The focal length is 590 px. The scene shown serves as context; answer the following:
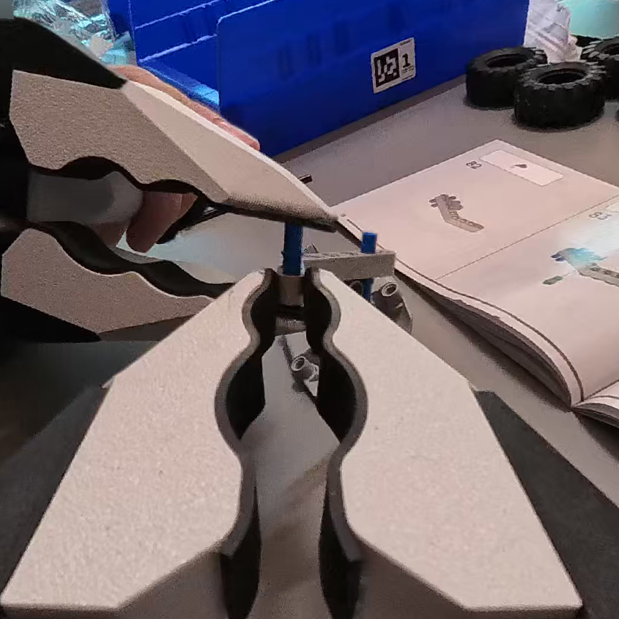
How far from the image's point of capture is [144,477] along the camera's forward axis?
7.7cm

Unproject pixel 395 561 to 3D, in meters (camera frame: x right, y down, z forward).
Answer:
(0.010, 0.029, 0.068)

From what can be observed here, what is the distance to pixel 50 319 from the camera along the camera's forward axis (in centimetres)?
17.9

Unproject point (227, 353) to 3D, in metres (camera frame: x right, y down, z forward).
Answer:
(-0.014, 0.008, 0.101)

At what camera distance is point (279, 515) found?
0.666 feet

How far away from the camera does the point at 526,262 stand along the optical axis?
273 mm

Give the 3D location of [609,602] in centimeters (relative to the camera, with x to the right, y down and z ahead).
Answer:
(3.3, 3.2, 6.4)

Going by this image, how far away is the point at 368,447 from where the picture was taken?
83mm

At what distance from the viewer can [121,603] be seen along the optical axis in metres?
0.062

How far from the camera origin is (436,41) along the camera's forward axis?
1.538ft

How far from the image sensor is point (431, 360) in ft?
0.334

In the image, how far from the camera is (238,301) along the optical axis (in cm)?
11.6
